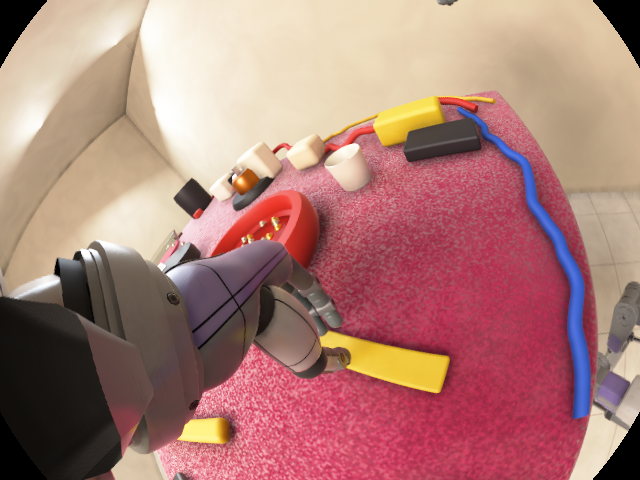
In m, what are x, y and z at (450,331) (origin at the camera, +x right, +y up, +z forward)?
(0.107, -0.075, 0.146)

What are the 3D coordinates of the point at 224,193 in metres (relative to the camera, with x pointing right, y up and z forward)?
(-0.454, 0.221, 0.957)

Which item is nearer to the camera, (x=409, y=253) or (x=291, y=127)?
(x=409, y=253)

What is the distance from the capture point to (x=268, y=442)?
15.2cm

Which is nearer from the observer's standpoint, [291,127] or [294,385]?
[294,385]

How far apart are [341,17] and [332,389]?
3.934ft

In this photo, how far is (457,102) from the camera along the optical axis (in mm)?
331

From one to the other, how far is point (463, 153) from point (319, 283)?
0.294 meters

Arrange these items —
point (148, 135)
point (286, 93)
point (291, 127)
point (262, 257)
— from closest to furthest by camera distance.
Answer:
point (262, 257)
point (286, 93)
point (291, 127)
point (148, 135)

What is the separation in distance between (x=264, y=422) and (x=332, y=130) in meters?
1.307

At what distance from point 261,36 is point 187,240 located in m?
1.187

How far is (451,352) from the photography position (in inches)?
5.29

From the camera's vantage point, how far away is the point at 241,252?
0.099 m

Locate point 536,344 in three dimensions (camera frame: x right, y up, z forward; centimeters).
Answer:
(16.0, -7.7, 9.1)

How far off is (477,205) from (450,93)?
2.936ft

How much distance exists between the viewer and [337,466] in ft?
0.363

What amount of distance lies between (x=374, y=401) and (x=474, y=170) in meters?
0.296

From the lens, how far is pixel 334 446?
126mm

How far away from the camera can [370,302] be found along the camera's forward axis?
21.3cm

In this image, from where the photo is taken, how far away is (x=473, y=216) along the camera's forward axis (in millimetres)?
199

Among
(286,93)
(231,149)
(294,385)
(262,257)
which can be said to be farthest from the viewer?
(231,149)

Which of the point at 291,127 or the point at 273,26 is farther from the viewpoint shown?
the point at 291,127

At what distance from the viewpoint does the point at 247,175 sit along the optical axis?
2.291ft
